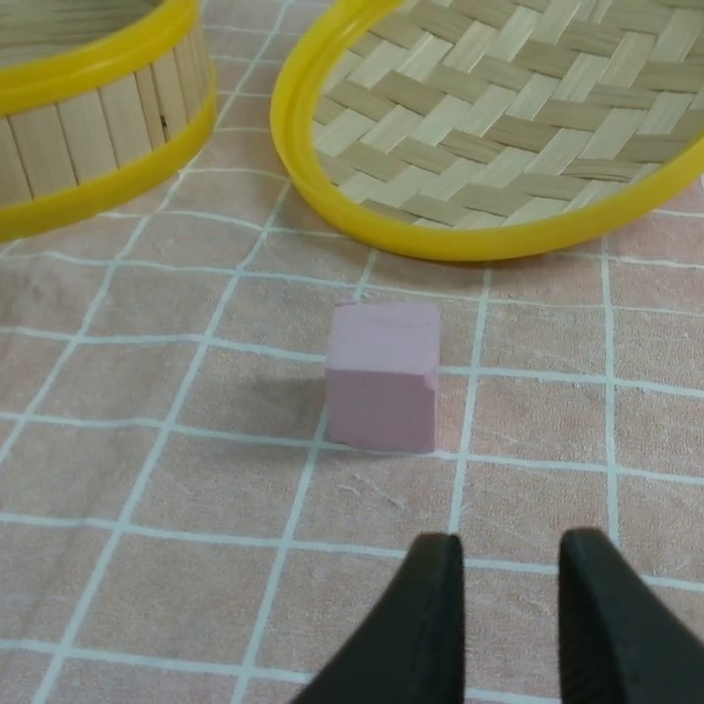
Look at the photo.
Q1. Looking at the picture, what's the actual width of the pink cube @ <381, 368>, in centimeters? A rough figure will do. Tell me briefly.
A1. To fit around the pink cube @ <381, 368>, the fingers should spread 3 cm.

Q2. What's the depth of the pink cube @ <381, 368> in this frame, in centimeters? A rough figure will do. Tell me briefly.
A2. The pink cube @ <381, 368> lies at roughly 26 cm from the camera.

